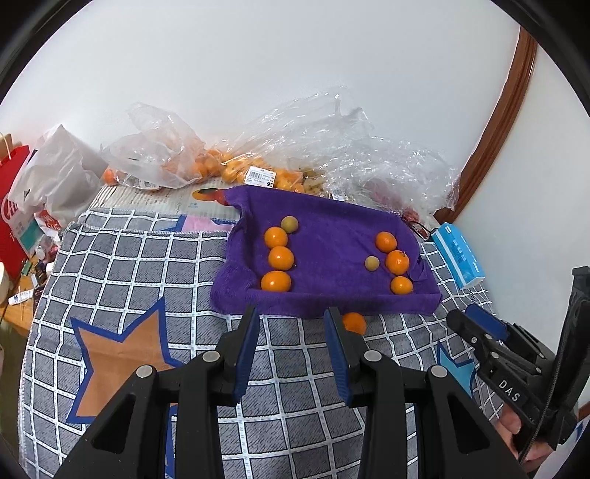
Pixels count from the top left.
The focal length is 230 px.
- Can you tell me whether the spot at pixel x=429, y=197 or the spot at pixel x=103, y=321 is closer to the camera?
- That would be the spot at pixel x=103, y=321.
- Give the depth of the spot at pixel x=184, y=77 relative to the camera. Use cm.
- Close to 30.4 cm.
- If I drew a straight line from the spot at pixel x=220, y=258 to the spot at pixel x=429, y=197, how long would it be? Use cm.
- Estimated: 54.8 cm.
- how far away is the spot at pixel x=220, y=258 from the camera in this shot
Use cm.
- 28.4 cm from the camera.
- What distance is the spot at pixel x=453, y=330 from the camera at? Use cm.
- That's 15.6 cm.
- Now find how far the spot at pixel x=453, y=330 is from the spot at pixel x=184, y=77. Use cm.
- Just about 56.5 cm.
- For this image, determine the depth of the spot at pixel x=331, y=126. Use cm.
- It's about 39.9 cm away.
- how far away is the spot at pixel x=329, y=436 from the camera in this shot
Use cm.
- Close to 17.3 cm.
